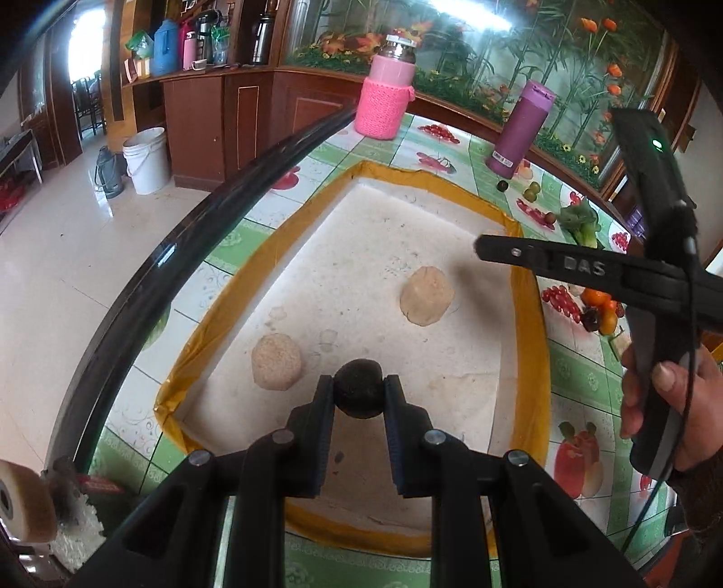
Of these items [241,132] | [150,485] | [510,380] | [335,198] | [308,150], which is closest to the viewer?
[150,485]

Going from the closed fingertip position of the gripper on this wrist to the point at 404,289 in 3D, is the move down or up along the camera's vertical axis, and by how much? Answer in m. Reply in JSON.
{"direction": "up", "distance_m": 0.051}

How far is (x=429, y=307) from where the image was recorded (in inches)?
7.08

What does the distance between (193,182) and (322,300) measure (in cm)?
163.5

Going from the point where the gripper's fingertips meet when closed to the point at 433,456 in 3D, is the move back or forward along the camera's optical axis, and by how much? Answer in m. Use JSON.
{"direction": "back", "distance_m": 0.061}

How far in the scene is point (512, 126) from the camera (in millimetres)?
368

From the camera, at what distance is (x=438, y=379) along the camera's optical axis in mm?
177

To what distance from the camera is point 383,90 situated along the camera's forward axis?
0.315 meters

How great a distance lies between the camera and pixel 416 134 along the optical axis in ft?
1.516

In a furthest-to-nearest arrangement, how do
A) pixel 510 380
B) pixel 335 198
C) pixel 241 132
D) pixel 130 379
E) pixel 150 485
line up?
pixel 241 132 → pixel 335 198 → pixel 510 380 → pixel 130 379 → pixel 150 485

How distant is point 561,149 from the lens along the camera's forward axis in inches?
36.15

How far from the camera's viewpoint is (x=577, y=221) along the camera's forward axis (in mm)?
368

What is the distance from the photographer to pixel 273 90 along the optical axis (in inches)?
38.23

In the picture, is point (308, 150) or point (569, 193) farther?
point (569, 193)

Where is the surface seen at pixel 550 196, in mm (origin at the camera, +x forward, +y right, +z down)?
(481, 441, -262)

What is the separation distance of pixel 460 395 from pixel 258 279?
152 mm

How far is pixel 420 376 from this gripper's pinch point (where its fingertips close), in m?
0.062

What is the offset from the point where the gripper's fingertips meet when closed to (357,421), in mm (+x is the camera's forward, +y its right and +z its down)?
(19, 0, 28)

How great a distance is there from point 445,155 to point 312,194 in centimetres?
30.7

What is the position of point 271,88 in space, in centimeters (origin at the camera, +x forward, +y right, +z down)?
(96.4, -40.8, -106.5)

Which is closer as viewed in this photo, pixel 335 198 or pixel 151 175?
pixel 335 198

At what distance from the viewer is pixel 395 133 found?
397 millimetres

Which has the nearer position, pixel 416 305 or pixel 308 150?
pixel 416 305

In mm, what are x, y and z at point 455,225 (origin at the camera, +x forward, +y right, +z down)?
(282, 108, -94)

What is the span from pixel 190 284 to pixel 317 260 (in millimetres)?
99

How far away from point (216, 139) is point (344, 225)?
1.343 meters

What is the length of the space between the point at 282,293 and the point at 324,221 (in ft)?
0.285
